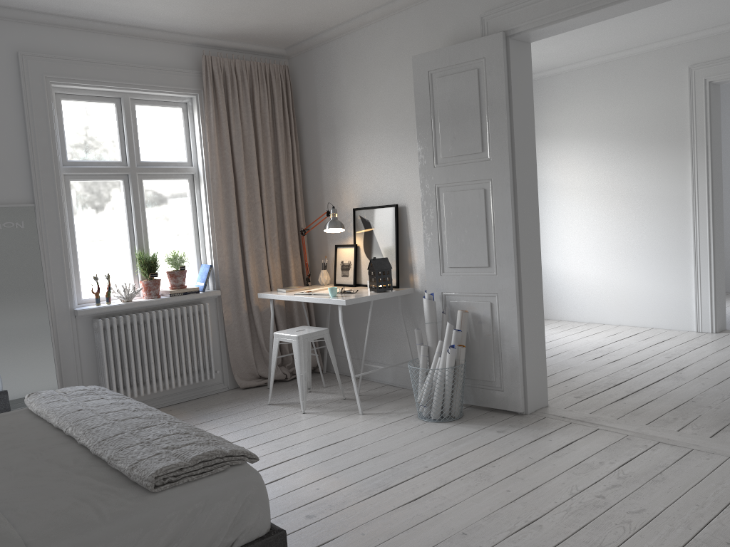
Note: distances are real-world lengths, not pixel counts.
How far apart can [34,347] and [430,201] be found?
2.76 meters

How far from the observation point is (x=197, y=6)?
13.9ft

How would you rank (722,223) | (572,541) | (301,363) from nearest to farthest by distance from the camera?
1. (572,541)
2. (301,363)
3. (722,223)

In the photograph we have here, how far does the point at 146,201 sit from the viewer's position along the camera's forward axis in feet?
15.7

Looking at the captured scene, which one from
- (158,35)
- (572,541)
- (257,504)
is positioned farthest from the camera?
(158,35)

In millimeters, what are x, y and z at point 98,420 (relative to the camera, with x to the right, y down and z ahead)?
(-1001, 560, 2370)

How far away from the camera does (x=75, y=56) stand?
14.2 feet

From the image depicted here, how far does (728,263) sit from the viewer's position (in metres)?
8.37

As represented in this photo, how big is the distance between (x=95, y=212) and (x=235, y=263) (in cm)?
109

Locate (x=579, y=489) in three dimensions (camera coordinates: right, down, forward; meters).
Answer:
(0.98, 1.00, 2.88)

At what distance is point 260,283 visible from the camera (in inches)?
204

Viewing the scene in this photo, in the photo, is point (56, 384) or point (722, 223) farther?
point (722, 223)

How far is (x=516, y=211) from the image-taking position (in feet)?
12.8

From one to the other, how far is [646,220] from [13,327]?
564 cm

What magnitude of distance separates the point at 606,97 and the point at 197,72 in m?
4.13

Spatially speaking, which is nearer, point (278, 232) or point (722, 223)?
point (278, 232)

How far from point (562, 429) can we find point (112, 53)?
394 centimetres

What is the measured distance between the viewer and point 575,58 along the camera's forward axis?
6462mm

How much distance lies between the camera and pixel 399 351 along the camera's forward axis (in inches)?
189

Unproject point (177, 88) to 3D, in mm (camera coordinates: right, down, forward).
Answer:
(-1427, -1389, 4803)

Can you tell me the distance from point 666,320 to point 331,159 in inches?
147

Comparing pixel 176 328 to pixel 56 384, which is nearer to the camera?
pixel 56 384

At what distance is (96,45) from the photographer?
443 centimetres
